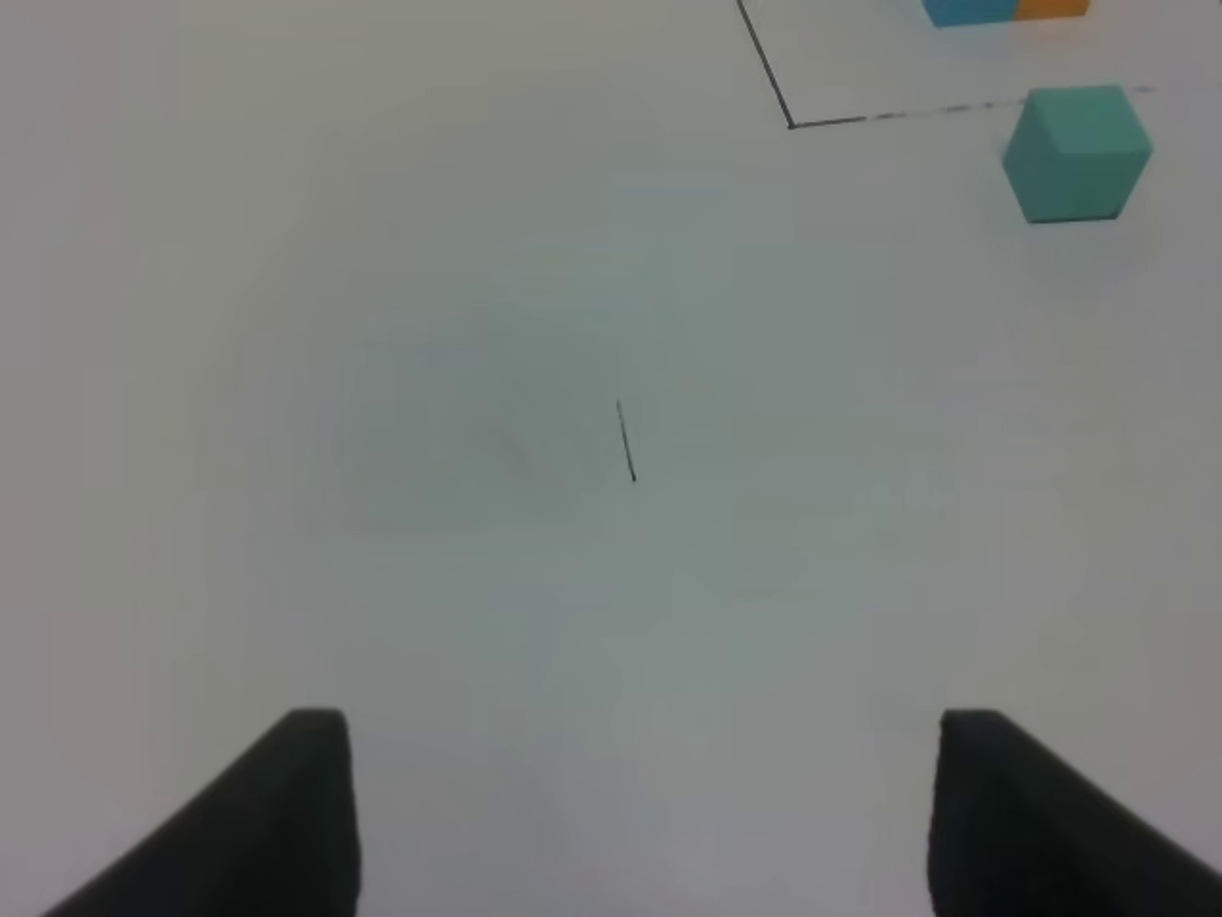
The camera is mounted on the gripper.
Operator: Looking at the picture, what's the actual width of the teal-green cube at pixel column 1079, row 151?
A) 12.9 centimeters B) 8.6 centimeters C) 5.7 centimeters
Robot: C
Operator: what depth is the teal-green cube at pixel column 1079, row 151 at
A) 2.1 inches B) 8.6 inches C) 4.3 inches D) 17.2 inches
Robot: D
